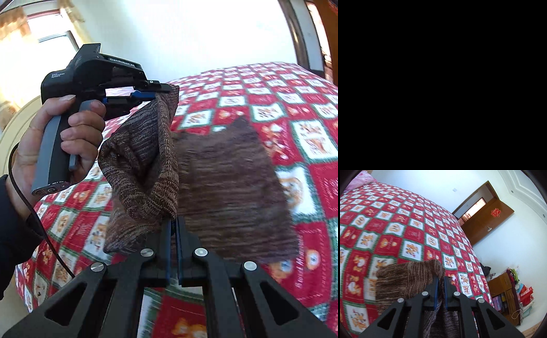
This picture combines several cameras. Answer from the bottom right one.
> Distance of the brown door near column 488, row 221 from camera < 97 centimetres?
Nope
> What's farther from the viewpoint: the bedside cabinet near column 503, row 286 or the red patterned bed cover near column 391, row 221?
The bedside cabinet is the farther one.
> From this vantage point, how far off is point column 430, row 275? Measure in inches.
Roughly 5.4 inches.
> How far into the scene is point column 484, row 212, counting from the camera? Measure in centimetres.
Somewhere near 201.0 centimetres.
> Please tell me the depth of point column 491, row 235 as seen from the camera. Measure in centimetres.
Roughly 189.2 centimetres.
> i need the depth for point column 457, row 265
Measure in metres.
It's 0.434 metres away.
